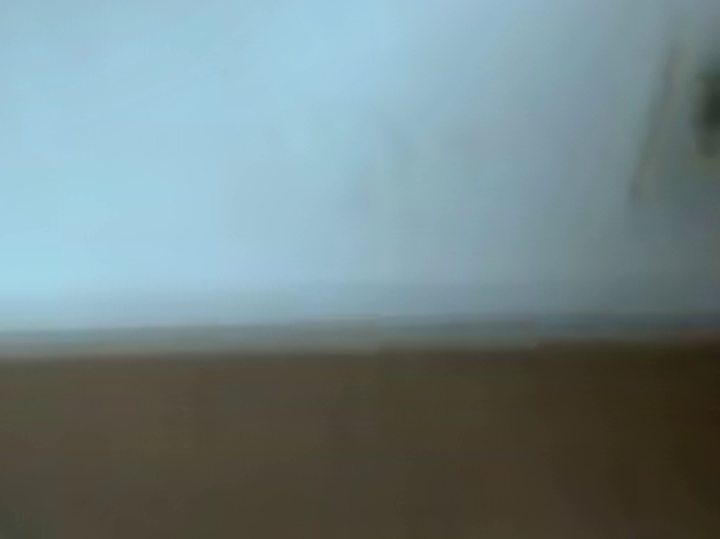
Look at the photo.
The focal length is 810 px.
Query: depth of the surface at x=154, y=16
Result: Approximately 56.2 cm.
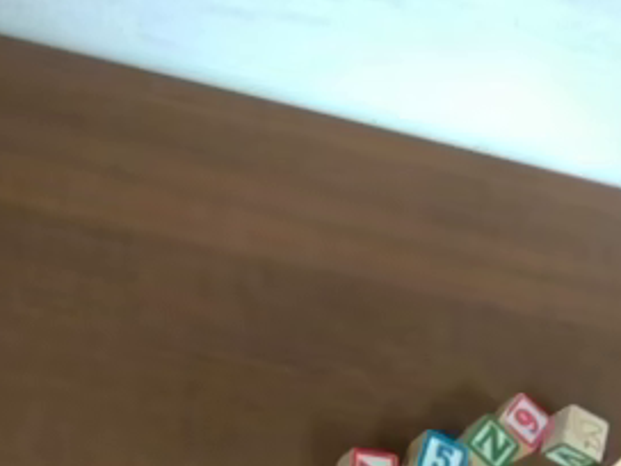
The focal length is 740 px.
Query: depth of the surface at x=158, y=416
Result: Approximately 45.0 cm.
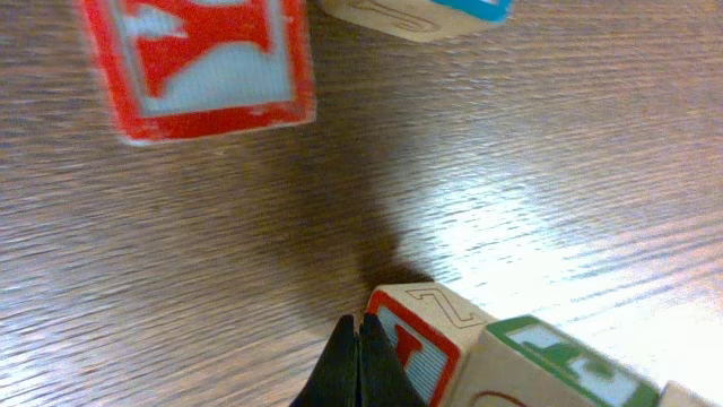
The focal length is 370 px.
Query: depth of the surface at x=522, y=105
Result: Approximately 11.5 cm.
